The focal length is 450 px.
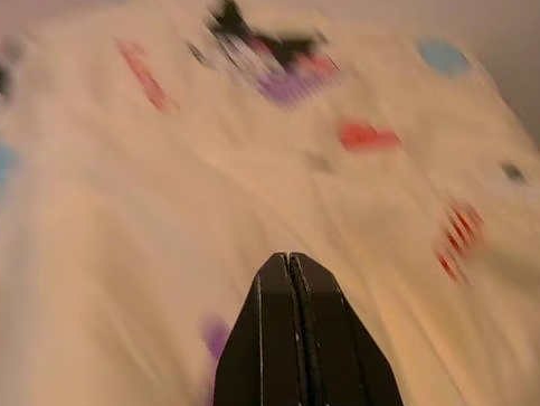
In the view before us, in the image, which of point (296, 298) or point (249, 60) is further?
point (249, 60)

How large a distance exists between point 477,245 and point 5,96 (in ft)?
1.28

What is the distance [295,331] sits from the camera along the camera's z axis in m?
0.08

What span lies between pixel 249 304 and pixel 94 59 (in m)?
0.48

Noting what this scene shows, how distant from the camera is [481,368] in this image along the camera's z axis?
25.5cm

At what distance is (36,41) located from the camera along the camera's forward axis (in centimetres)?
46.7

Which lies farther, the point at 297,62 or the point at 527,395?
the point at 297,62

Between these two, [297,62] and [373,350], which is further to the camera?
[297,62]

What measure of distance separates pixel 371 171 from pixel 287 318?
409 millimetres

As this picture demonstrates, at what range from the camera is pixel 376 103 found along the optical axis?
0.61 meters

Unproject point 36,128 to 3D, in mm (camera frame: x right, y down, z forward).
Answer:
(-192, -61, 368)

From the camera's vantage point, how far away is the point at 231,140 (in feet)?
1.53

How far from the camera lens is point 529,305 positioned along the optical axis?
30.5 centimetres

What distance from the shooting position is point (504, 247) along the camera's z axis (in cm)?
31.7

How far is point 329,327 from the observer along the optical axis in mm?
80

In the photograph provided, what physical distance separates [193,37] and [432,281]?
48.7cm

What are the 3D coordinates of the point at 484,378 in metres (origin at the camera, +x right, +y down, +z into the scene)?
(0.115, 0.095, 0.250)

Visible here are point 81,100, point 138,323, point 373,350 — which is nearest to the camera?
point 373,350

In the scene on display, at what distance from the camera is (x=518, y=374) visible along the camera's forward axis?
0.26 metres

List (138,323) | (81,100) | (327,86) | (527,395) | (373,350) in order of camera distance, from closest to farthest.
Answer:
(373,350) → (138,323) → (527,395) → (81,100) → (327,86)

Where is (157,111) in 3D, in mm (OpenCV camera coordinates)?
(-117, -94, 467)

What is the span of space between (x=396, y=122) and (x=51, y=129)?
393 mm
